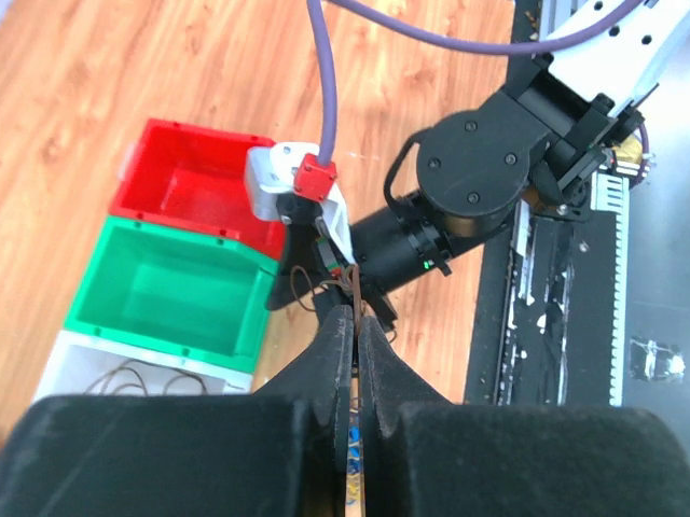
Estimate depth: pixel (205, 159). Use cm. 55.8 centimeters from the camera.
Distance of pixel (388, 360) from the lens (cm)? Close to 10.0 centimeters.
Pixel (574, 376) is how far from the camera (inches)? About 19.5 inches from the camera.
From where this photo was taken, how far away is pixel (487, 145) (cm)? Close to 23.8 centimeters.
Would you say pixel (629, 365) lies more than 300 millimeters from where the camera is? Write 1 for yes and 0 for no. 1
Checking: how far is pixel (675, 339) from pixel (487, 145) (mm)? They're about 425 millimeters apart.
